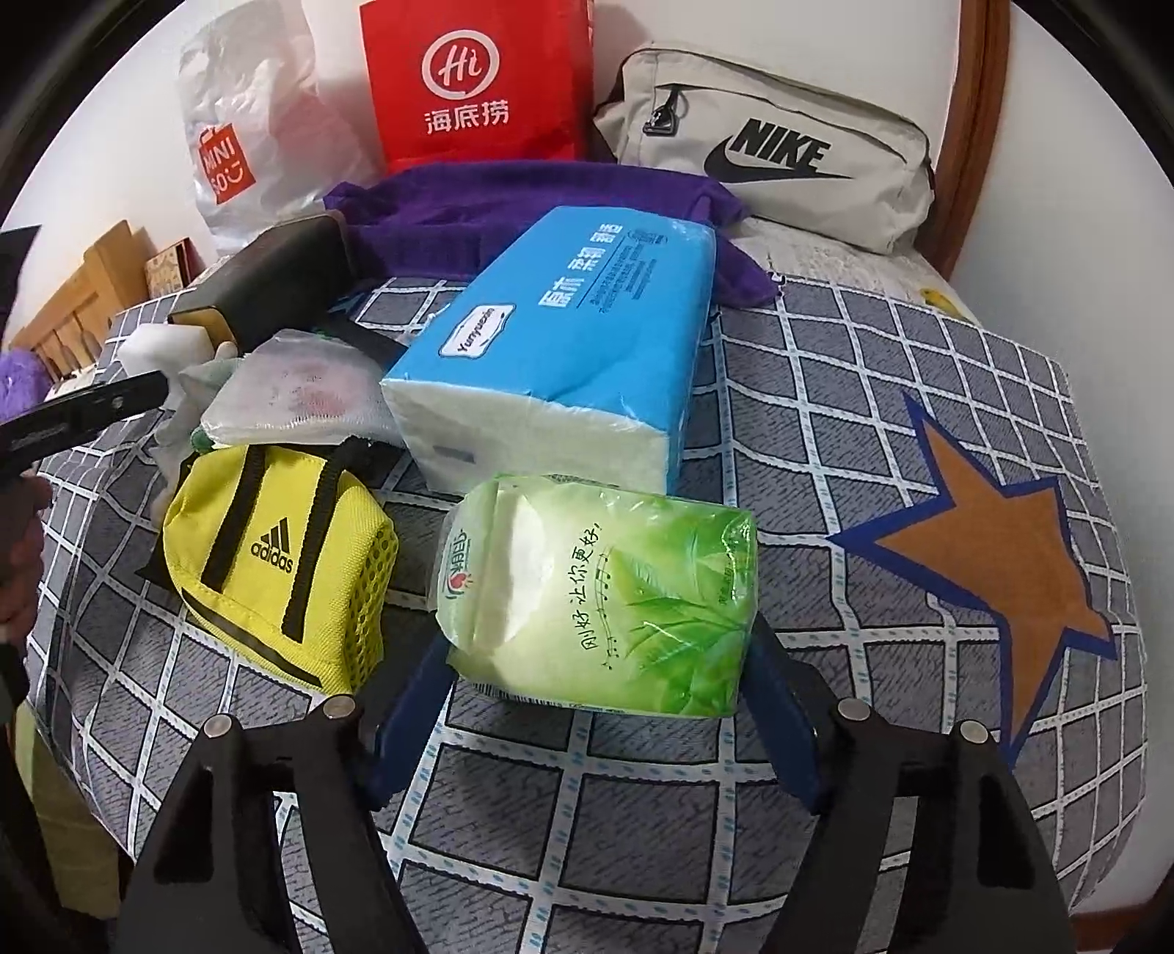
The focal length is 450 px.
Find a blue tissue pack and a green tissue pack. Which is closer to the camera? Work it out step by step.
Blue tissue pack: pixel (565, 344), depth: about 12.2 cm
Green tissue pack: pixel (602, 595), depth: about 9.7 cm
Compare the depths: 9.7 < 12.2
Closer to the camera: green tissue pack
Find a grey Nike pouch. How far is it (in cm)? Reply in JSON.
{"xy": [771, 147], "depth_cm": 29.7}
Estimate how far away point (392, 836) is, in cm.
9.1
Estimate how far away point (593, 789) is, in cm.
10.2
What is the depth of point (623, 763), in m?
0.106
